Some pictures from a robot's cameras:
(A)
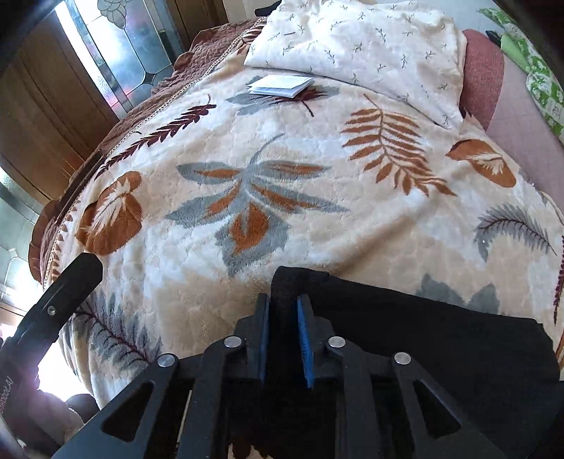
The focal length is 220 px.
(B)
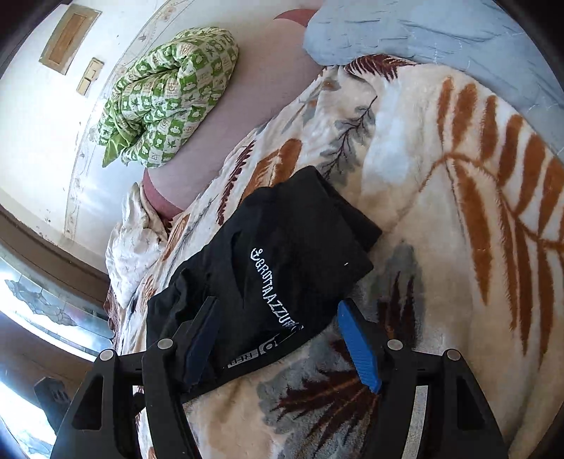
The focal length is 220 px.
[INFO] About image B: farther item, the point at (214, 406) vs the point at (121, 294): The point at (121, 294)
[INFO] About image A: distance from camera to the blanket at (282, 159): 21 centimeters
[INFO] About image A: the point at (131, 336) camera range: 15 centimeters
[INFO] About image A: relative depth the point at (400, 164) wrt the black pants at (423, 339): 7 centimeters
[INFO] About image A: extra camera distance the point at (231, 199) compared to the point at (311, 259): 4 centimeters
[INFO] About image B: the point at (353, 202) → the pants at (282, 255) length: 8 centimeters
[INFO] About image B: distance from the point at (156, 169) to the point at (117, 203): 56 centimeters
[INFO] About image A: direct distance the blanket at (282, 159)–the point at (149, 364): 22 centimeters
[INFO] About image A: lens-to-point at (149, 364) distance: 14 centimeters
